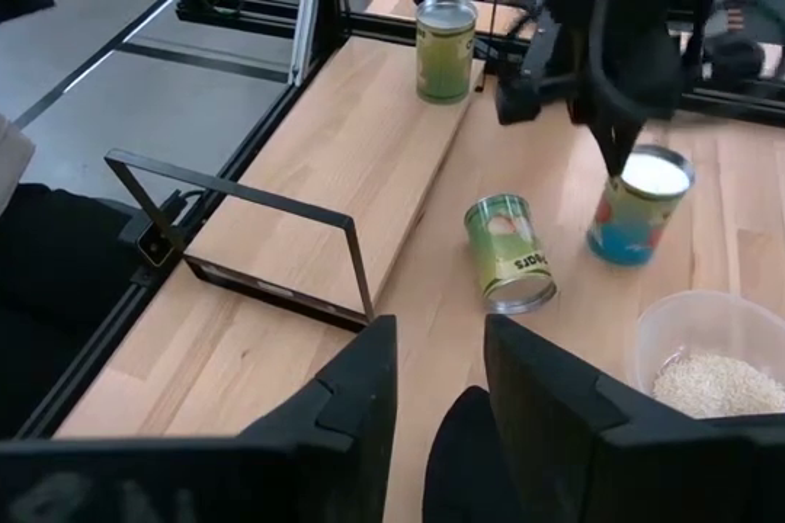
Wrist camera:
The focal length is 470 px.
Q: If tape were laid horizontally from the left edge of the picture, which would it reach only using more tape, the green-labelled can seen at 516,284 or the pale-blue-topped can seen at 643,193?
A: the pale-blue-topped can
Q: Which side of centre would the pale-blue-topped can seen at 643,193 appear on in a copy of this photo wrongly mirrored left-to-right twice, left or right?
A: right
